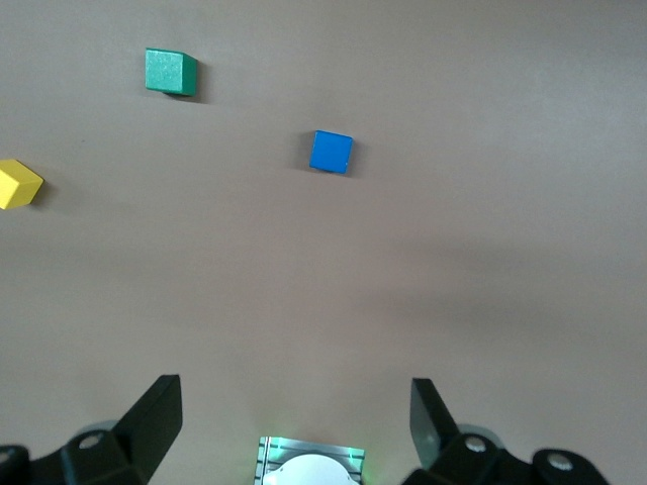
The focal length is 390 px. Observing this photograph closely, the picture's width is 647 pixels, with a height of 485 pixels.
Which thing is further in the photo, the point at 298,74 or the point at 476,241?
the point at 476,241

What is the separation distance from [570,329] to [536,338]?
0.190ft

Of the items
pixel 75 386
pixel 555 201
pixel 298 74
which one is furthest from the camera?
pixel 75 386

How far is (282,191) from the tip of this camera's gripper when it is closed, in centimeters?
45.3

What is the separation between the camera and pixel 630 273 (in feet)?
2.040

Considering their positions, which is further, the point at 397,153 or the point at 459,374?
the point at 459,374

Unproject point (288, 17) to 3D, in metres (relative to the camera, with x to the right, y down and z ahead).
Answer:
(-0.051, -0.307, 0.526)

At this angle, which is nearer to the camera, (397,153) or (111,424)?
(397,153)

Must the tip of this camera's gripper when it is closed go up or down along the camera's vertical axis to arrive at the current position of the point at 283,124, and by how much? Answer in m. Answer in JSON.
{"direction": "up", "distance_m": 0.232}

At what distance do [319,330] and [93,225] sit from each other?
39.8 cm

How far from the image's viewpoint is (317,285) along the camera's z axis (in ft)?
2.077

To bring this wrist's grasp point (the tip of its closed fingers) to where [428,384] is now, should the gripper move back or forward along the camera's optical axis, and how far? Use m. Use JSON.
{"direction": "back", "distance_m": 0.026}

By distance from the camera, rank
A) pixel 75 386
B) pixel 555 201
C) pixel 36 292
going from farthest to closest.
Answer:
pixel 75 386 > pixel 36 292 > pixel 555 201

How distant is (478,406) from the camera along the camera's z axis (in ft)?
2.277

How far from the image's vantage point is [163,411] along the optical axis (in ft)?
0.437

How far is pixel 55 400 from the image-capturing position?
0.701 metres

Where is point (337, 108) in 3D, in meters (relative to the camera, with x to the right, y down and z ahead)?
(0.016, -0.194, 0.558)

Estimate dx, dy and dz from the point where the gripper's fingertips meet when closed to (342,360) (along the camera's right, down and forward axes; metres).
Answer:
(0.038, 0.139, 0.507)

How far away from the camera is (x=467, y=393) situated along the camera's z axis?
68.6cm

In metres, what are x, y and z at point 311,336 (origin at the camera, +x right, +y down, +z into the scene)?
(-0.024, 0.156, 0.658)

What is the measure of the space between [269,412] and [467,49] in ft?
2.188

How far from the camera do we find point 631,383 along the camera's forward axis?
677 millimetres

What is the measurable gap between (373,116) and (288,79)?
0.131m

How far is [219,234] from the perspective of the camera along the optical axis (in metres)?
0.611

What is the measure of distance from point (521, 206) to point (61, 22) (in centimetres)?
70.7

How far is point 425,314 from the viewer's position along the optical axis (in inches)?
25.42

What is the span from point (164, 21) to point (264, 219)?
30.4 cm
